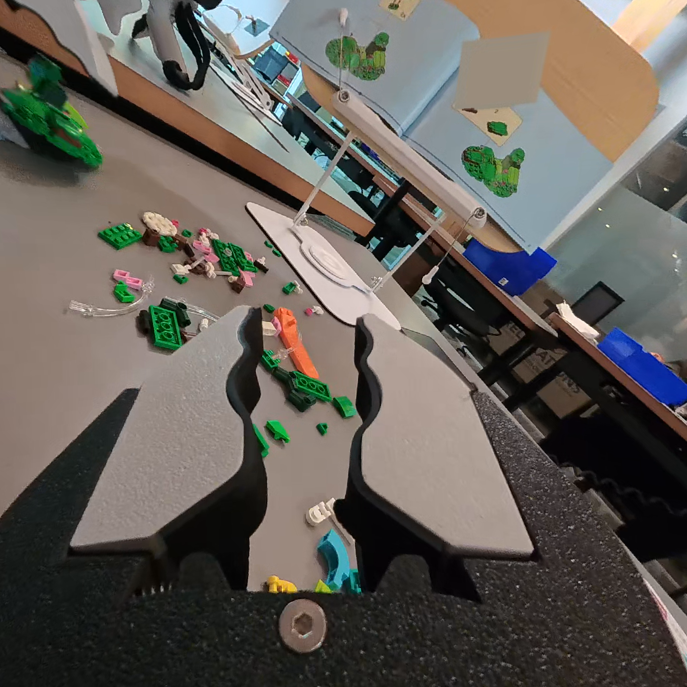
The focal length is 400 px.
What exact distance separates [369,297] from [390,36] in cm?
28.9

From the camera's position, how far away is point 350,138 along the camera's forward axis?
478 mm

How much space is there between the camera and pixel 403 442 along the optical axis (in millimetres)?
81

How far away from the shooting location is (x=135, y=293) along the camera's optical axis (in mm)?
239

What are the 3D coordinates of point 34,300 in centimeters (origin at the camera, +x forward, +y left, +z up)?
(18.3, 15.1, 2.1)

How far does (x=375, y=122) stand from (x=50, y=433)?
0.419 metres

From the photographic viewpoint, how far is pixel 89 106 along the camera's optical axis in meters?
0.407

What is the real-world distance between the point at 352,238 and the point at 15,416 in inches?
27.63

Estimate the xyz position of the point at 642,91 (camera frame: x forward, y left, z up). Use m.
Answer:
(0.456, -0.306, 0.265)

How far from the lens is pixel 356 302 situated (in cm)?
51.1

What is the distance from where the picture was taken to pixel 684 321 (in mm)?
3234

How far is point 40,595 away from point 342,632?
41 millimetres

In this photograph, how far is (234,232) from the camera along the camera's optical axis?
16.54 inches

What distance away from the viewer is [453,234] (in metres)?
2.897

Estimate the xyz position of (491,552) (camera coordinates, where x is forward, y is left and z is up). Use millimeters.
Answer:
(64, -22, -32)

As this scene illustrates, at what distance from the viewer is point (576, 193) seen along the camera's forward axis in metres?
0.465
